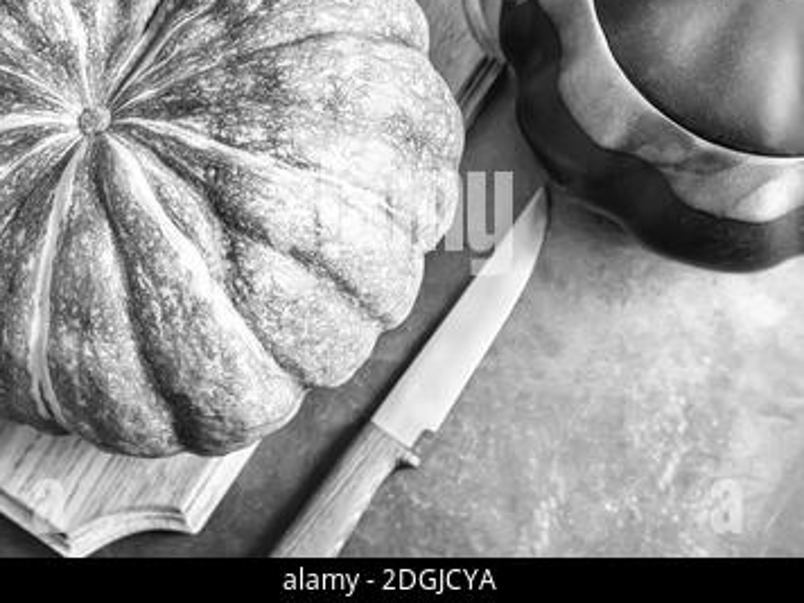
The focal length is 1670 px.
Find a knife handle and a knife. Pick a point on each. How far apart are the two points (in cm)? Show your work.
Knife handle: at (344, 495), depth ≈ 97.7 cm
Knife: at (421, 394), depth ≈ 97.0 cm
Difference across the image ≈ 7.5 cm
Depth difference = 97.7 - 97.0 = 0.7 cm
Total distance = √(difference across the image² + depth difference²) = √(7.5² + 0.7²) = 7.5 cm
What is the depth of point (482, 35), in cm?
101.9
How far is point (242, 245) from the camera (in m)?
0.832
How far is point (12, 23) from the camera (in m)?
0.861
